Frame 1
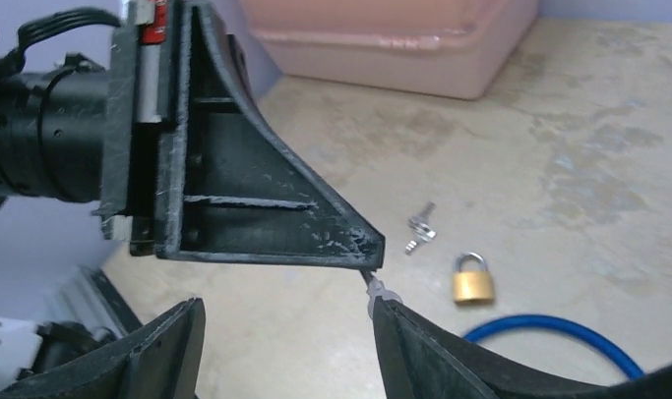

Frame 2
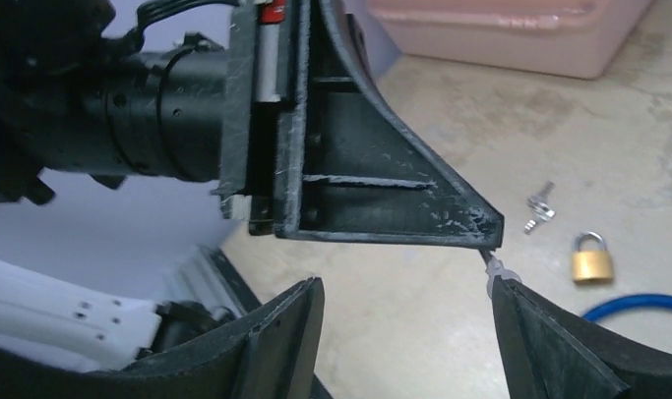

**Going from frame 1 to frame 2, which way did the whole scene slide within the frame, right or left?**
right

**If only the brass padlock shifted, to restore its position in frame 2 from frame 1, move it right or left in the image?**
right

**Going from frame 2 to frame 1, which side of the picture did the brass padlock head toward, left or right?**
left

